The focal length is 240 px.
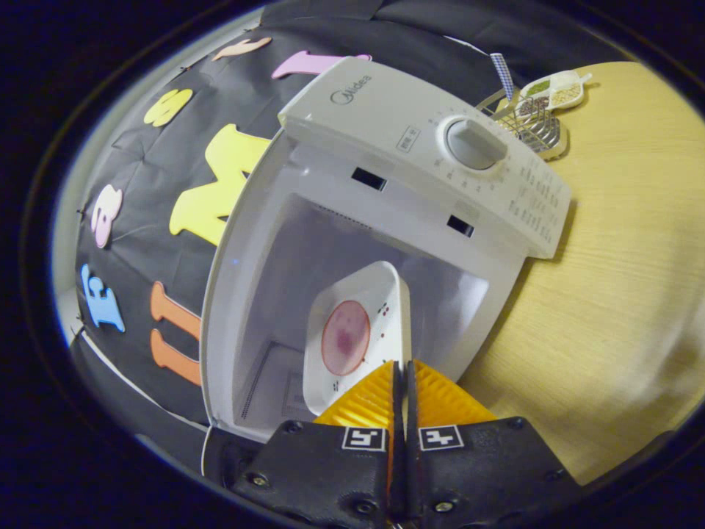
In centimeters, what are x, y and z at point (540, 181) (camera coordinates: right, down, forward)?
(13.9, -7.5, 12.6)

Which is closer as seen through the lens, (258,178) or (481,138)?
(481,138)

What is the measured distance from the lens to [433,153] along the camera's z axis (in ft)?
0.39

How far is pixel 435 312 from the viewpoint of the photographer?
0.794 feet

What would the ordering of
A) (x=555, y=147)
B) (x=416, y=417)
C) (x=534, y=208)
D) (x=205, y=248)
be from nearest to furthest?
(x=416, y=417) → (x=534, y=208) → (x=555, y=147) → (x=205, y=248)

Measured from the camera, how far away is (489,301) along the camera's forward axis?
0.597 ft

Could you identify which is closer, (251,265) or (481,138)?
(481,138)

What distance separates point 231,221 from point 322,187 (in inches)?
2.76

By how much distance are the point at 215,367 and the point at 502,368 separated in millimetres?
263

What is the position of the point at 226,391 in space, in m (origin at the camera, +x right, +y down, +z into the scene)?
(-0.135, 0.139, 0.177)

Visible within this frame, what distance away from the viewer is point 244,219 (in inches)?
5.94

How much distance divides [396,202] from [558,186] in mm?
143

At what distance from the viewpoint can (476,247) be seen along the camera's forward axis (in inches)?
6.46

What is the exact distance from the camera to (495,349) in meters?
0.18

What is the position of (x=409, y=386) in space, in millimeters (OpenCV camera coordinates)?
(26, 69, 100)

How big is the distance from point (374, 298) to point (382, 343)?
0.148ft

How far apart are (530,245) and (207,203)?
67.8cm

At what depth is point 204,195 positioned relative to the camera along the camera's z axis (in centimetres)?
52.5

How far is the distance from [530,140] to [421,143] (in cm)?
20.6

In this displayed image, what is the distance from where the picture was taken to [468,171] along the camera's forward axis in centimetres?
12.0

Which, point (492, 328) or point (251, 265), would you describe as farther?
point (492, 328)

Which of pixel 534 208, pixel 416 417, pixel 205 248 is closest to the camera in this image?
pixel 416 417

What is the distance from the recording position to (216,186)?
20.77 inches
